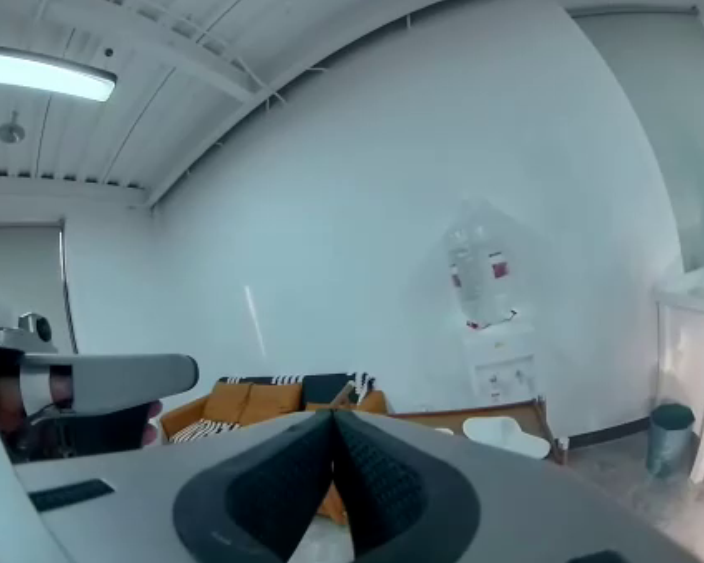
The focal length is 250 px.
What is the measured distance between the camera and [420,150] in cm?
128.3

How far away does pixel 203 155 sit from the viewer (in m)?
2.100

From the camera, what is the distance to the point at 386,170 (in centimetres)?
137.5

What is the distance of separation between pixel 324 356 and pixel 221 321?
3.533 ft

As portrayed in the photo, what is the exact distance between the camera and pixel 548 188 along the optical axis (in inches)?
40.51

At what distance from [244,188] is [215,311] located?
1120 millimetres

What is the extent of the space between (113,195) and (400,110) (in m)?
2.961

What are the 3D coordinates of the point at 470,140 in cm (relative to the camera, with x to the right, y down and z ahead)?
(63.1, -74.1, 116.9)

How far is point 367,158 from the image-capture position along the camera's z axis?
1417mm

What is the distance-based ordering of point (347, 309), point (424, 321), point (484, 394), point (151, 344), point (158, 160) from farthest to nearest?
point (151, 344) → point (158, 160) → point (347, 309) → point (424, 321) → point (484, 394)

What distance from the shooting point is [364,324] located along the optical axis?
1487mm

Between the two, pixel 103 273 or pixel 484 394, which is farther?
pixel 103 273

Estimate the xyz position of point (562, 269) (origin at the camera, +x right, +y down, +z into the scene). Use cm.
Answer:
(101.4, -6.1, 102.6)

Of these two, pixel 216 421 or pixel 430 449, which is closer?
pixel 430 449

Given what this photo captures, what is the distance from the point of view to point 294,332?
1.704 metres

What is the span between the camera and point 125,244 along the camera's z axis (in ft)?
6.986

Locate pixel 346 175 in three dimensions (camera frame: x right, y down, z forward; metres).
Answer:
(-0.030, -0.657, 1.482)

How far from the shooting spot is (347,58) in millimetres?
1428

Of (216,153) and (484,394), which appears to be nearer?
(484,394)

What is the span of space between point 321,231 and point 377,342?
30.63 inches

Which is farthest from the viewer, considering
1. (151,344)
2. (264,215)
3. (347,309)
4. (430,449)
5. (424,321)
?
(151,344)

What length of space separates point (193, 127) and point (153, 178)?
92.1 cm

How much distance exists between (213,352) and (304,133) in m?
2.052
